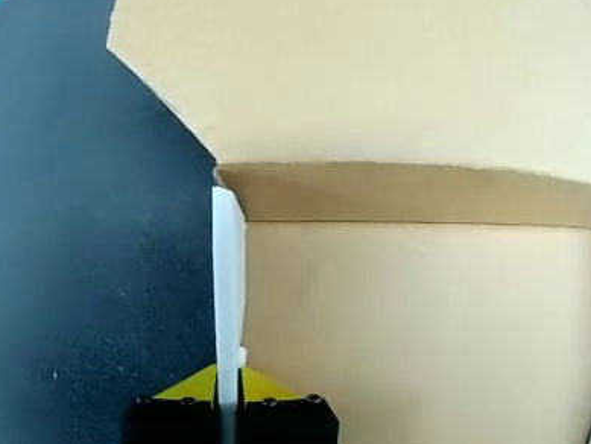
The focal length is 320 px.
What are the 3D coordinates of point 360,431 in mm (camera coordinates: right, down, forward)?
(28, 76, 100)

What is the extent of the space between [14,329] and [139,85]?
0.497ft

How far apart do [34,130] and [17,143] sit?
0.058 feet

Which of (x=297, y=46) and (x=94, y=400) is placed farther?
(x=94, y=400)

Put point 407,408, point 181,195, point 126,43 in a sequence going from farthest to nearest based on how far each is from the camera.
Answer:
point 181,195 → point 407,408 → point 126,43

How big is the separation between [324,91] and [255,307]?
7.4 cm

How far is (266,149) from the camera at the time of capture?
0.257ft

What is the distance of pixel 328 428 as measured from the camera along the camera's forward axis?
0.064m

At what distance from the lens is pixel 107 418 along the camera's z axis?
0.104 m

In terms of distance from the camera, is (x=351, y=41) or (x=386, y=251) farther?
(x=386, y=251)

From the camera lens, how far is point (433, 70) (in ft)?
0.238

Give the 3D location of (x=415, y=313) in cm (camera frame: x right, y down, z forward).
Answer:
(4.5, 3.2, 10.8)

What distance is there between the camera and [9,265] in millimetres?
126

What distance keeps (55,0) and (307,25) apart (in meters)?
0.311

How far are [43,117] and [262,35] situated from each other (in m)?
0.167

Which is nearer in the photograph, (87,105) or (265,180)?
(265,180)

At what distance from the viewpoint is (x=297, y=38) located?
2.83 inches

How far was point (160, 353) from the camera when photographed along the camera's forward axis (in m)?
0.111

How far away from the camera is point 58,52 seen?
165mm

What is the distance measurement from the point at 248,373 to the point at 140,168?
9.9cm

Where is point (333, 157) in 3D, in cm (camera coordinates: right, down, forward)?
(1.0, -1.6, 7.8)

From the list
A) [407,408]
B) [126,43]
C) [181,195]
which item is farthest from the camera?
[181,195]

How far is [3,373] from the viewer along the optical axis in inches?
4.36
